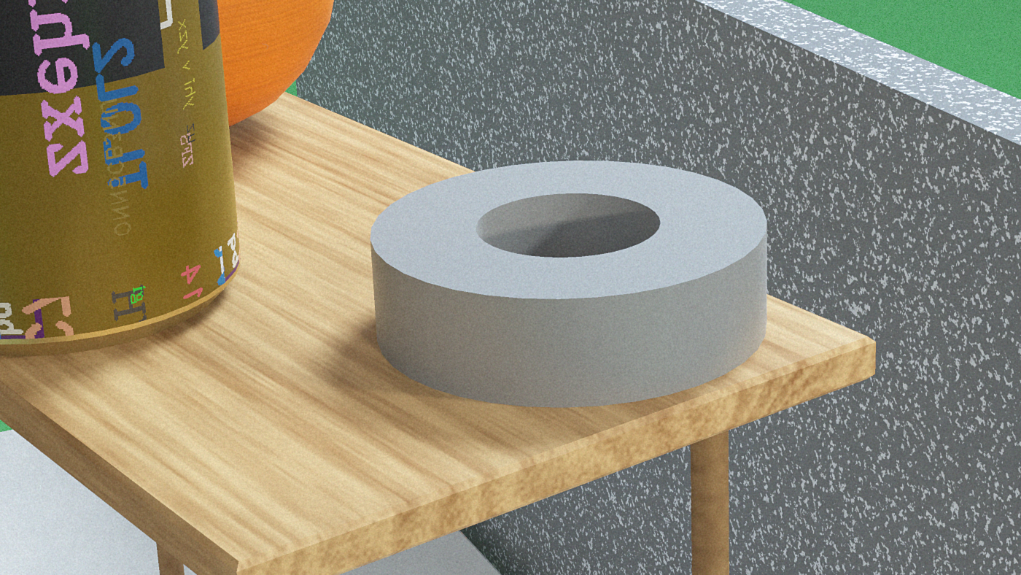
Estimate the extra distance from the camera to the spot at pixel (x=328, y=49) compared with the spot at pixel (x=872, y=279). 14.3 inches
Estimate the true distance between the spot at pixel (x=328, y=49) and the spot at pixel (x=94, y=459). 23.1 inches
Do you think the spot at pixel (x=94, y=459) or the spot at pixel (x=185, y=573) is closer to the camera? The spot at pixel (x=94, y=459)
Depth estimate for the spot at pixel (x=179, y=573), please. 25.1 inches
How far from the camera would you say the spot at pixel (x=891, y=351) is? 22.1 inches
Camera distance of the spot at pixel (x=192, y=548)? 13.0 inches
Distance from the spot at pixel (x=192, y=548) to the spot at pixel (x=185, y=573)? 20.4 inches
